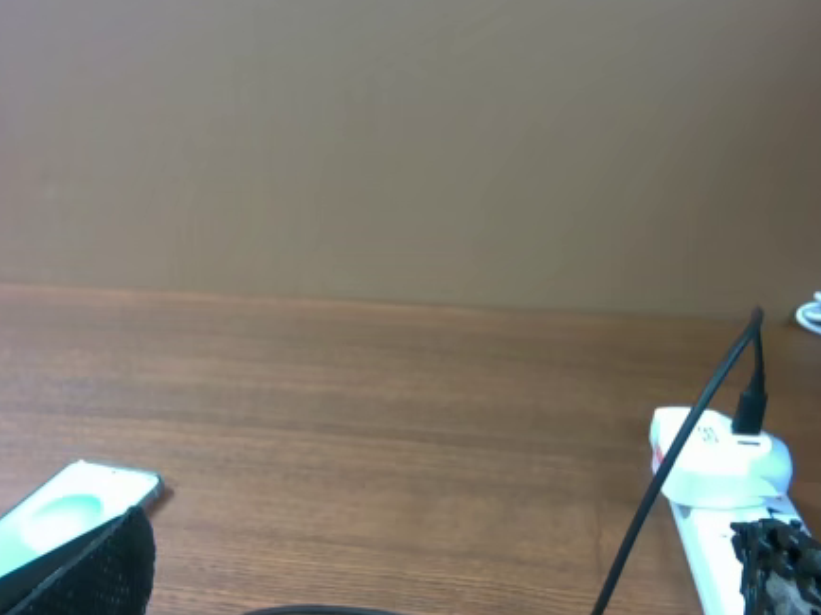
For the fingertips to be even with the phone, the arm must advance 0.212m.
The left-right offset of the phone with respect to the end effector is 0.216m left.
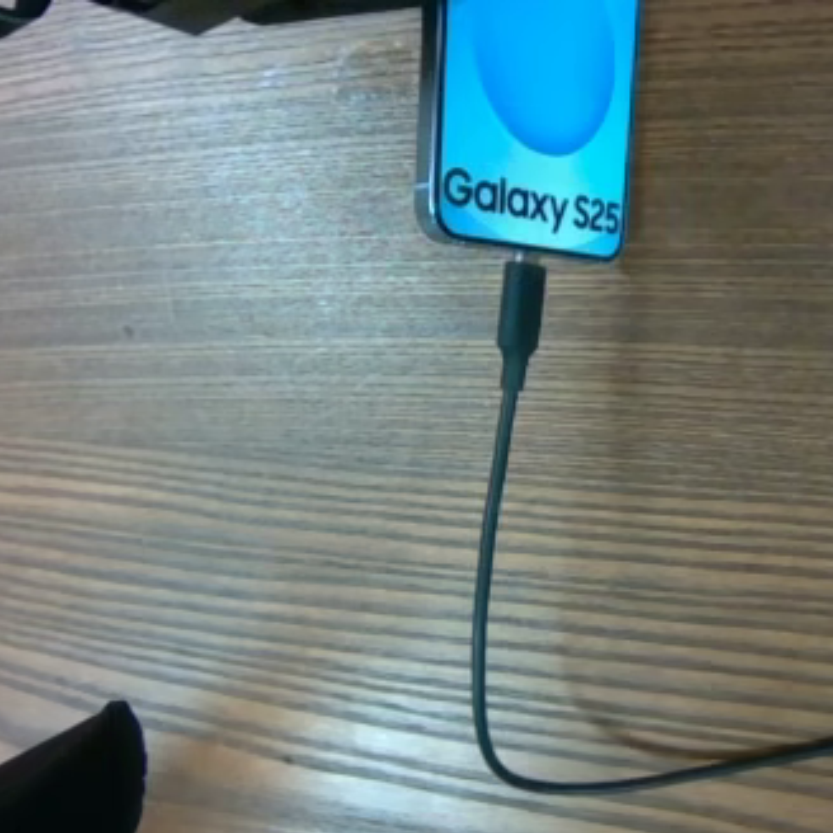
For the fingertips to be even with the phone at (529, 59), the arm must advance 0.159m.
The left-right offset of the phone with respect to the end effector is 0.004m left.
